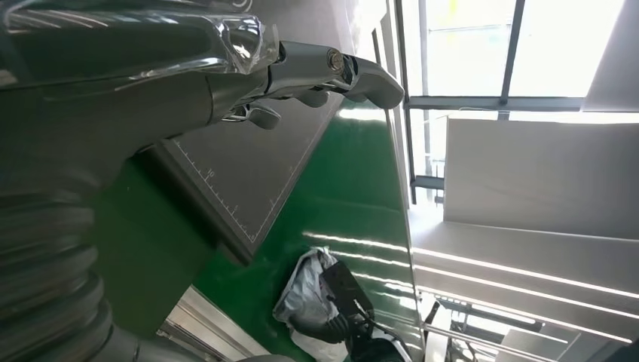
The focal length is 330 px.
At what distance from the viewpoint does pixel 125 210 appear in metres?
0.273

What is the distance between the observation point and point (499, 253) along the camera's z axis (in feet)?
14.077

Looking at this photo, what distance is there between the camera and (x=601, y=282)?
382.4 cm

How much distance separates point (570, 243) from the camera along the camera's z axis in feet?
13.005

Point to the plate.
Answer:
(249, 174)
